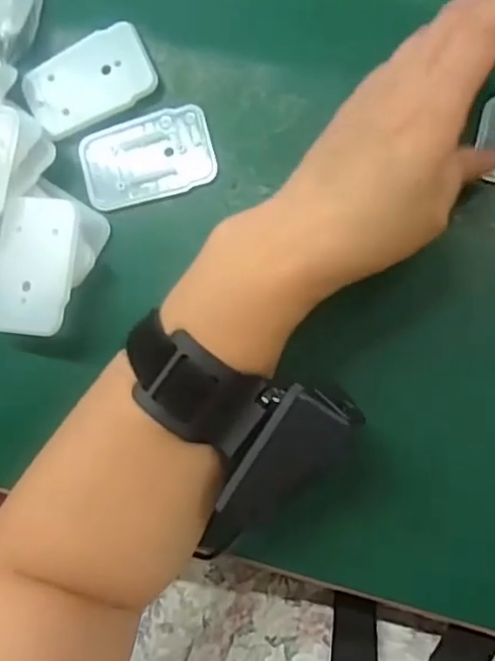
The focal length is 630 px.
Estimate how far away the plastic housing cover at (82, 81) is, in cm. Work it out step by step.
Opposite edges: (30, 111), (147, 52)
Actual span: about 6.9 cm
Apparent span = sqrt((147 - 30)^2 + (111 - 52)^2) = 131 px
Depth = focal length * actual span / apparent span = 630 * 6.9 / 131 = 33.2 cm
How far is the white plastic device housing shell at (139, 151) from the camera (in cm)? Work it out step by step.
Opposite edges: (83, 176), (211, 141)
Actual span: about 6.9 cm
Apparent span = sqrt((211 - 83)^2 + (176 - 141)^2) = 133 px
Depth = focal length * actual span / apparent span = 630 * 6.9 / 133 = 32.7 cm
